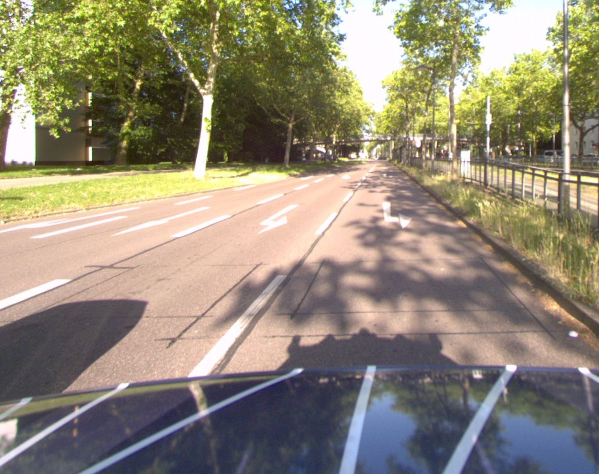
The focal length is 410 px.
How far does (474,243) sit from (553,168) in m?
26.8

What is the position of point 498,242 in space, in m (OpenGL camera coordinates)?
(3.37, -0.12, -6.66)

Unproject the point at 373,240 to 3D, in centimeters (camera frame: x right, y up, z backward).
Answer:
(149, -8, -810)

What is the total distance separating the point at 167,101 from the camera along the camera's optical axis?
39.7 meters

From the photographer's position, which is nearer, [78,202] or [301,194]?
[78,202]

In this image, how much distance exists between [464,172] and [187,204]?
1097cm

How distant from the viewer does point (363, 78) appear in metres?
73.2

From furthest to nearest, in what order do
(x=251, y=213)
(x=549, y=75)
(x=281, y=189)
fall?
(x=549, y=75) > (x=281, y=189) > (x=251, y=213)

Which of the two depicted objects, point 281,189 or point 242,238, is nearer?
point 242,238

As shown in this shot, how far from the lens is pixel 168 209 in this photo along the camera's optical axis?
14.9 m

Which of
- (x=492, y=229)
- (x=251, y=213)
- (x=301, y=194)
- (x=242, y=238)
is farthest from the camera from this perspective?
(x=301, y=194)

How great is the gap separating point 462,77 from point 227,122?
27.4 meters

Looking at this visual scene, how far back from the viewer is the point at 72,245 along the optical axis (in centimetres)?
969

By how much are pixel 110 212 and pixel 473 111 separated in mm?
56666

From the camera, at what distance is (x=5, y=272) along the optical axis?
7.77 m

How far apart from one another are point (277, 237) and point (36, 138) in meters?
37.2

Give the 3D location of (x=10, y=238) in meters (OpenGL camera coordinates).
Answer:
(-6.34, 0.09, -10.78)

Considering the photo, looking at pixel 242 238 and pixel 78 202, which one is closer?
pixel 242 238

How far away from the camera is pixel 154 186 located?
65.3 feet

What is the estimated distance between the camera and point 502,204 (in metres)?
8.80

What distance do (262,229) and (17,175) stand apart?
1724 cm

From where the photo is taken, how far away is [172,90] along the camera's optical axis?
1566 inches

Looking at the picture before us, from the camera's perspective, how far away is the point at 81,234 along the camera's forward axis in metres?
10.8
